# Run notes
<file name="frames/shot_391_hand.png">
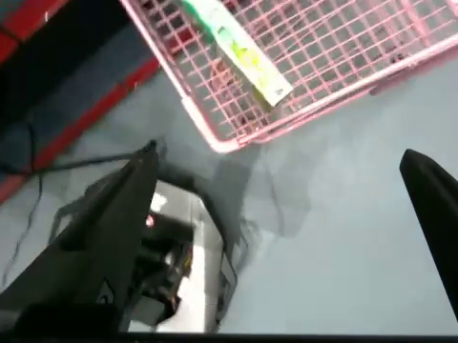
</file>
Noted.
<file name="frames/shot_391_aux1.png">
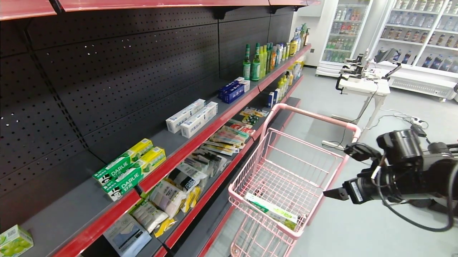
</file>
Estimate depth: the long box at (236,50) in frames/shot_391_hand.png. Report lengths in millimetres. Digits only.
421
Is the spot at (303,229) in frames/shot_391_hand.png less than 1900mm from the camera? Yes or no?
Yes
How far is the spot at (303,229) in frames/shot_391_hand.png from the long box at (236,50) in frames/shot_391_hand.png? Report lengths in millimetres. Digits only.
762
